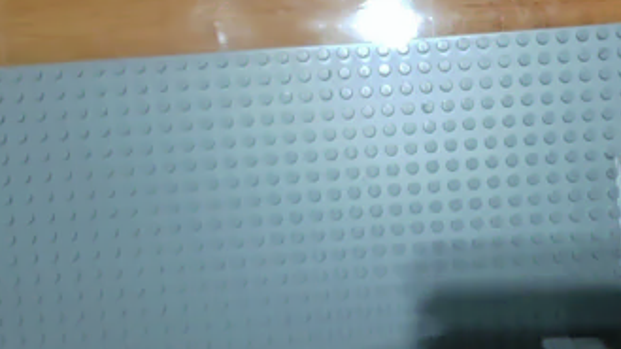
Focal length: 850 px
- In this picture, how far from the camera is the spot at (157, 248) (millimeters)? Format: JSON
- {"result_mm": 348}
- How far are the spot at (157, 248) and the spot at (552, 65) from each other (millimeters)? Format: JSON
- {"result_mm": 172}
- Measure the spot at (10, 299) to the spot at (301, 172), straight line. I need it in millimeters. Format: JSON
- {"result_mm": 123}
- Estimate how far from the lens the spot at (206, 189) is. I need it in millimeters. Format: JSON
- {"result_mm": 346}
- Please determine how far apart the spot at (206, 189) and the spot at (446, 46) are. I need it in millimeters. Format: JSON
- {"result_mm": 111}
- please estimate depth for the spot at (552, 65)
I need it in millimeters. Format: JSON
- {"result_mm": 330}
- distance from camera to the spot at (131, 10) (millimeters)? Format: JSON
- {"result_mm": 349}
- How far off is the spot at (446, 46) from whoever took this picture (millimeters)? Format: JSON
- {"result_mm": 334}
